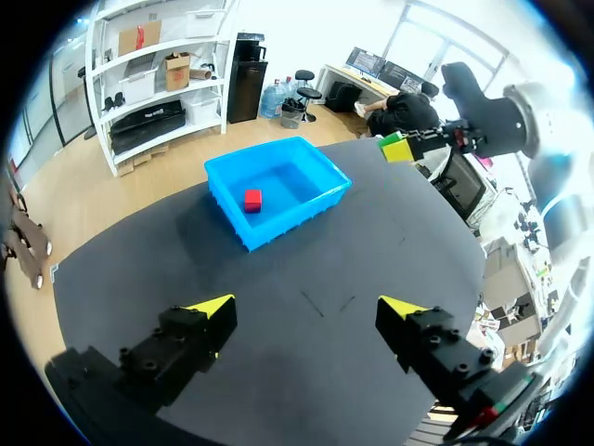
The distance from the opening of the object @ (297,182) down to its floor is 69 mm.
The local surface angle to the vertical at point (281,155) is 3 deg.
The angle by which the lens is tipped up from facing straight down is 38 deg.
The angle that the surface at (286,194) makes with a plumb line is 88 deg.
